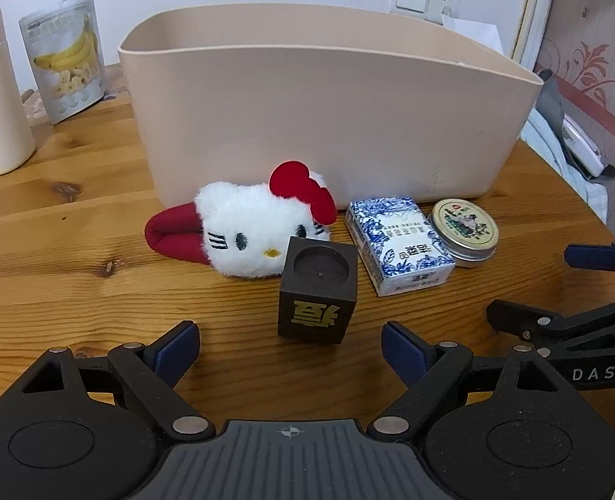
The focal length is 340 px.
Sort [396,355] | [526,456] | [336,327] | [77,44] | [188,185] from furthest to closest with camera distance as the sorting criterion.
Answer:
[77,44], [188,185], [336,327], [396,355], [526,456]

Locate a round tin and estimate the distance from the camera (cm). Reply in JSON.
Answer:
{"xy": [464, 232], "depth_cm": 20.7}

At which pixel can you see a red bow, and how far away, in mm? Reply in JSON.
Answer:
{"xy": [294, 181], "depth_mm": 168}

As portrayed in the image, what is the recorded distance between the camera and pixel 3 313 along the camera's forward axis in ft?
0.489

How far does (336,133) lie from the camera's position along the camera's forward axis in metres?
0.172

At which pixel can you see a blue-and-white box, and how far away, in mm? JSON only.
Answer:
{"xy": [397, 245], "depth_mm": 190}

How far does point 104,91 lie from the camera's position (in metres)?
0.369

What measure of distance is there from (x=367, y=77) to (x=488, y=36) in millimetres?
370

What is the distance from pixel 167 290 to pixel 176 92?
10.7 centimetres

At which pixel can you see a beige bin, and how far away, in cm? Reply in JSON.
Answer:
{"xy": [320, 110], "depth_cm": 15.9}

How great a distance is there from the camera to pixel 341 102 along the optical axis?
0.157 m

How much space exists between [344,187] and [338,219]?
31 mm

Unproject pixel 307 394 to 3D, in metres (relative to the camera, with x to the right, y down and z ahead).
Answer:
(0.001, 0.067, 0.150)

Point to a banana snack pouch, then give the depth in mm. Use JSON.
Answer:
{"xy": [66, 57], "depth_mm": 282}

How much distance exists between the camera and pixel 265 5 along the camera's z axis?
266 mm

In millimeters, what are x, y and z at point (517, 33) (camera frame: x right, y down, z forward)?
(547, -547, 618)

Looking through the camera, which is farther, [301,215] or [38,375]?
[301,215]

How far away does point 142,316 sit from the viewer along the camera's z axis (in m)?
0.167

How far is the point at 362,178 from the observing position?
205 mm

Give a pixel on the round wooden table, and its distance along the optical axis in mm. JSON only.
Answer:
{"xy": [41, 238], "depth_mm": 194}

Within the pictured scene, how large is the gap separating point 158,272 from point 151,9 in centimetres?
51.6

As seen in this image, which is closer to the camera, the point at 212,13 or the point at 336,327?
the point at 336,327

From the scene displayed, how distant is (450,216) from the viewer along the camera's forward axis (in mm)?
215
